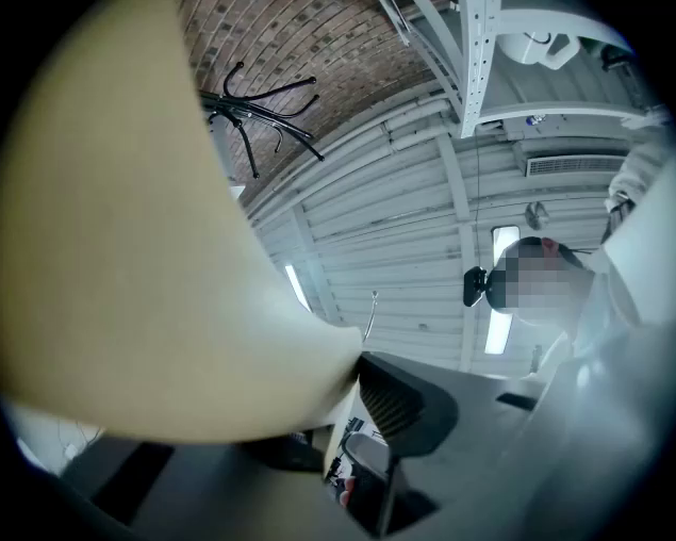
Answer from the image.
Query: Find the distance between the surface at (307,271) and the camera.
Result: 2.752 m.
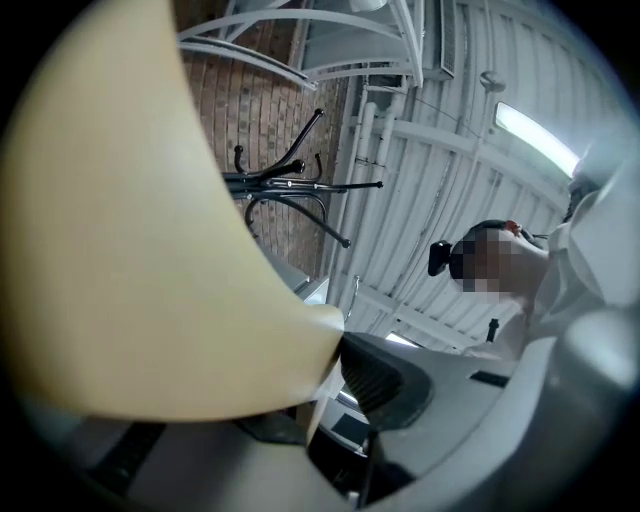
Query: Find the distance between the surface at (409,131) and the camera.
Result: 0.956 m.
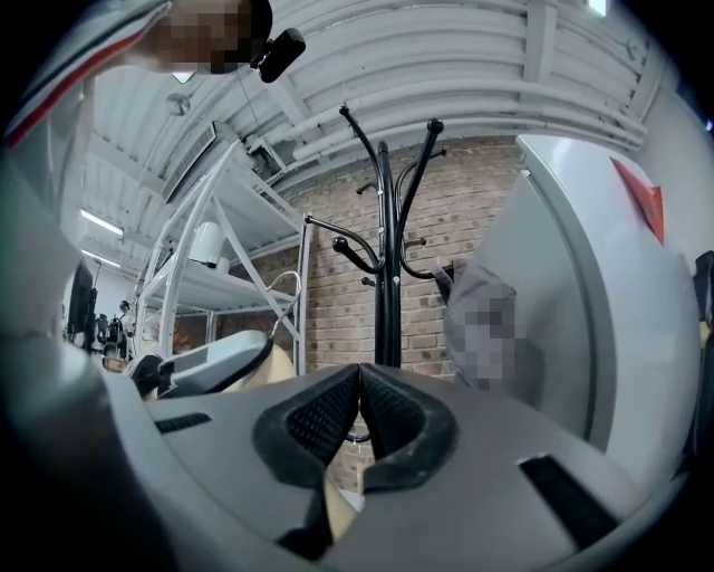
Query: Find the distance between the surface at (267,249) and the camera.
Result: 1.145 m.
